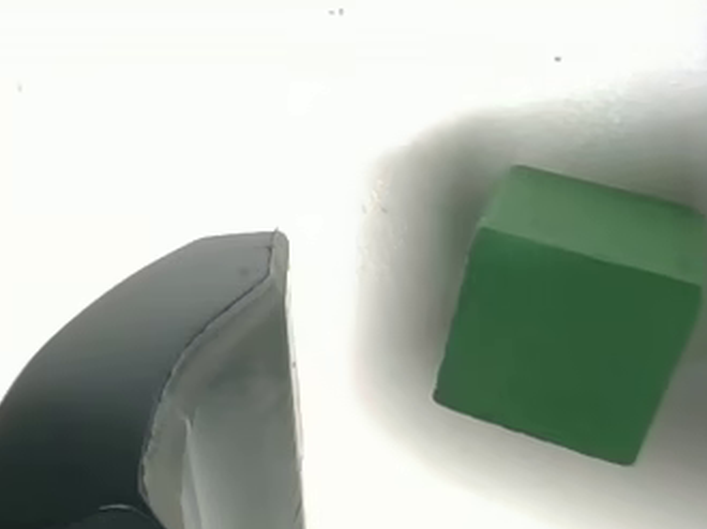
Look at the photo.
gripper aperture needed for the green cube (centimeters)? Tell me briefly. It's about 3.9 centimetres across.
